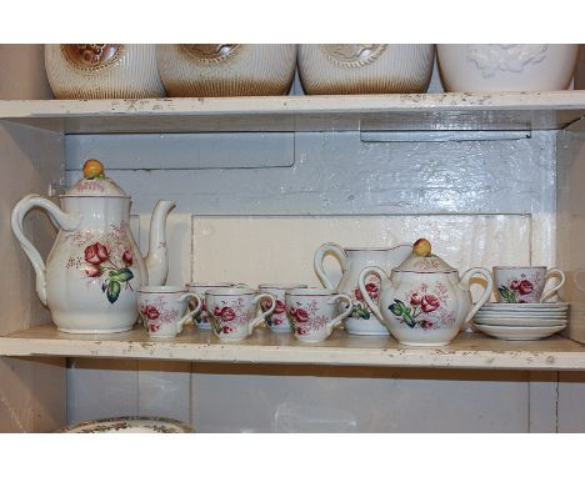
the white ceramic teapot located at 94,255 width across:
0.2 m
the teapot lid located at 95,184 camera distance:
1.6 m
lens-to-white ceramic teapot located at 94,255 distance:
1.6 m
